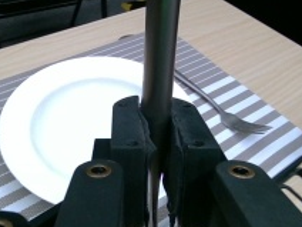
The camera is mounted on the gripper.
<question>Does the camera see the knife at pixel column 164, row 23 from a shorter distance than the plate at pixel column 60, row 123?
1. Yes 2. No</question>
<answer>1. Yes</answer>
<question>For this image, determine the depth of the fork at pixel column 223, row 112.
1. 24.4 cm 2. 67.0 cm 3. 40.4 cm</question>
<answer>3. 40.4 cm</answer>
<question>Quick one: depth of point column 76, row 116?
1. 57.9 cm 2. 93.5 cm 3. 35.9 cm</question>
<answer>3. 35.9 cm</answer>
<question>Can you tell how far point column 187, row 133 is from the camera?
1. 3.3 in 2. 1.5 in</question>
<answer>1. 3.3 in</answer>
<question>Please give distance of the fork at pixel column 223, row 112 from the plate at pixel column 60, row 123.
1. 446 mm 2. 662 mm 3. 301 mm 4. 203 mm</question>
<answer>4. 203 mm</answer>
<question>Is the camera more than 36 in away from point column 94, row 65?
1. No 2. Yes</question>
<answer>1. No</answer>
